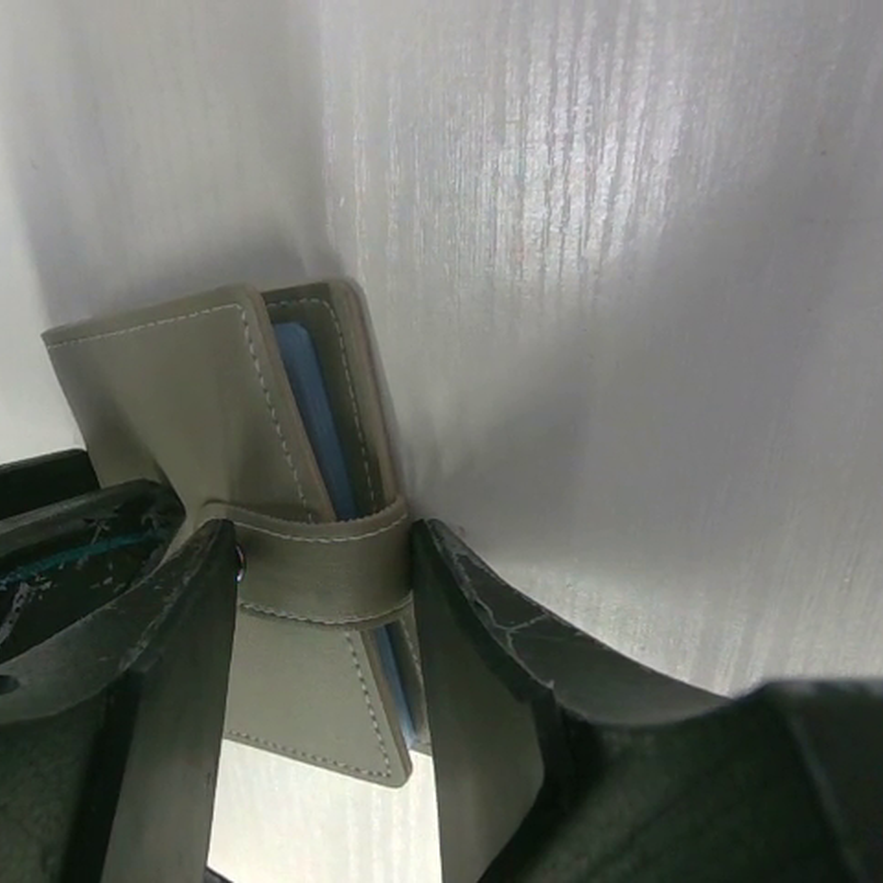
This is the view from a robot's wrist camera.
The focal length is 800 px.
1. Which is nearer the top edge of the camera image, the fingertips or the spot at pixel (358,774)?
The fingertips
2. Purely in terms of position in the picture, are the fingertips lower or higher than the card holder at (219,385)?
Lower
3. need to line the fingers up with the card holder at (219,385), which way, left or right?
Left
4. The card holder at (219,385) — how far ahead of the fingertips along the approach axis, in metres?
0.018 m
